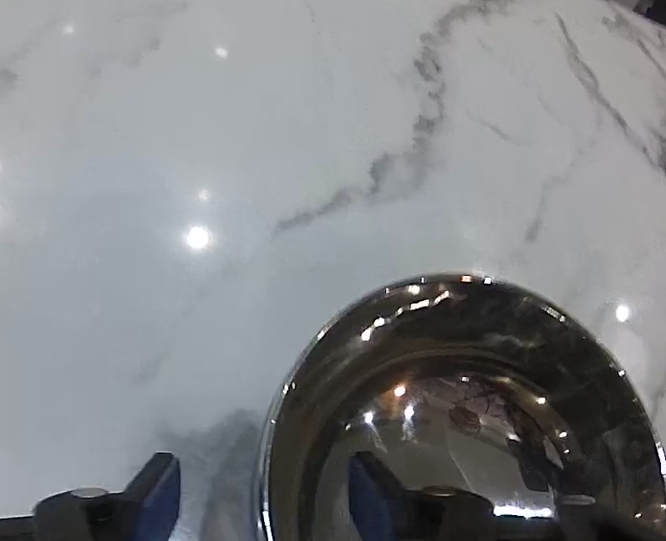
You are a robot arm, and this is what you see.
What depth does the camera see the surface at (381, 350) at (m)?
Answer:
I'd say 0.186 m.
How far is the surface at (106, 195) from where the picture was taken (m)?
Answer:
Maybe 0.237 m.
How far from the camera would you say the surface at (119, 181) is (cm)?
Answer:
Close to 24.2 cm.
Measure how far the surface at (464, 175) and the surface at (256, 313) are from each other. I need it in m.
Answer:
Estimated: 0.140 m.
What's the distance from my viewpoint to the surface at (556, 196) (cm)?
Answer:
Maybe 32.8 cm.
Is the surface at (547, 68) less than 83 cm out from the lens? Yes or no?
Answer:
yes
